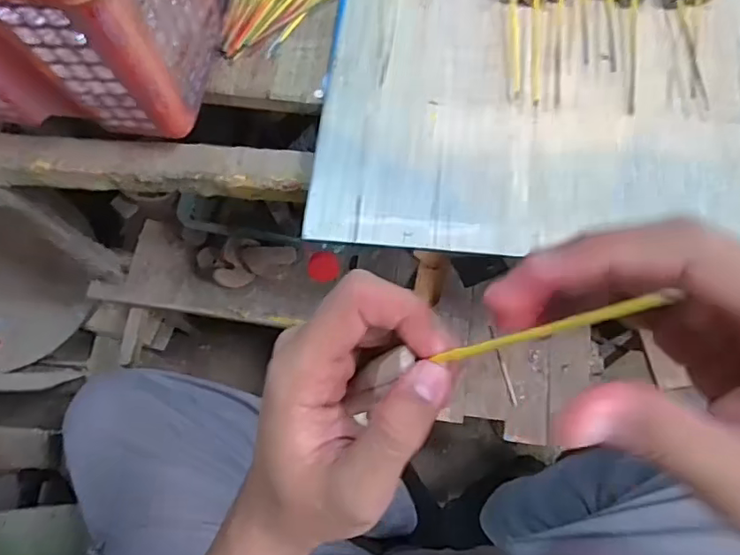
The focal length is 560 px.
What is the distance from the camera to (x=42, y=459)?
2.382ft

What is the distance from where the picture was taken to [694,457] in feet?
0.486

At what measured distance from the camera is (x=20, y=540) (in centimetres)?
57.0

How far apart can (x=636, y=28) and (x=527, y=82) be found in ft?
0.337

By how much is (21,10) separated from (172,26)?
92mm

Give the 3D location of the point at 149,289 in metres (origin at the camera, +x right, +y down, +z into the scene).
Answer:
(-0.278, 0.012, 0.719)

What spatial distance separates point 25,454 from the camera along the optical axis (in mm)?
695

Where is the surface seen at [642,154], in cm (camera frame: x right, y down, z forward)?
(20.1, -9.2, 39.8)

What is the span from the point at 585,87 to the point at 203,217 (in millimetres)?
470

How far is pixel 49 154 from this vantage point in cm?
45.4

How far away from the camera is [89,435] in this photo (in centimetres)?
56.2

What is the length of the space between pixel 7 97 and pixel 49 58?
9.1cm

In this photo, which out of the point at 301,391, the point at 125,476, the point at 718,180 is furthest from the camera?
the point at 125,476

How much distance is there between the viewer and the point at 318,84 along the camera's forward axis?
0.438 meters

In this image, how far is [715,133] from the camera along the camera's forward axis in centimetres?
39.6

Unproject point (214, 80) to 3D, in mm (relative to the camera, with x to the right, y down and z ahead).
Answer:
(-124, -159, 440)

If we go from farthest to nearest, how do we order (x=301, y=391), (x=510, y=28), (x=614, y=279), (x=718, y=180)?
1. (x=510, y=28)
2. (x=718, y=180)
3. (x=301, y=391)
4. (x=614, y=279)

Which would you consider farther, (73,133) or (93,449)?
(93,449)

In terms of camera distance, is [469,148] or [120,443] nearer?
[469,148]

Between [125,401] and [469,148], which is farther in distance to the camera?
[125,401]

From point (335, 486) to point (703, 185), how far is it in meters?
0.342

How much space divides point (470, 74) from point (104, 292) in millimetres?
530

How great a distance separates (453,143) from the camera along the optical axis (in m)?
0.410
